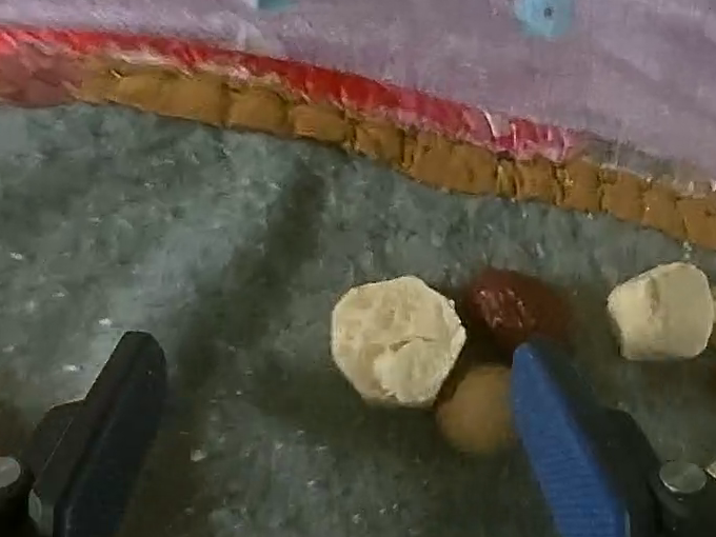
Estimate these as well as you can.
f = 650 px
Input: Does the pale chunk appear to the left or to the right of the red date in the frame?
Output: left
Input: is the pale chunk more than 1.1 centimeters across
Return a boolean.
Output: True
Input: The small brown round fruit @ (477, 421) doesn't move. Which direction in the frame, up or down, does the red date have to travel to reach it?
Output: down
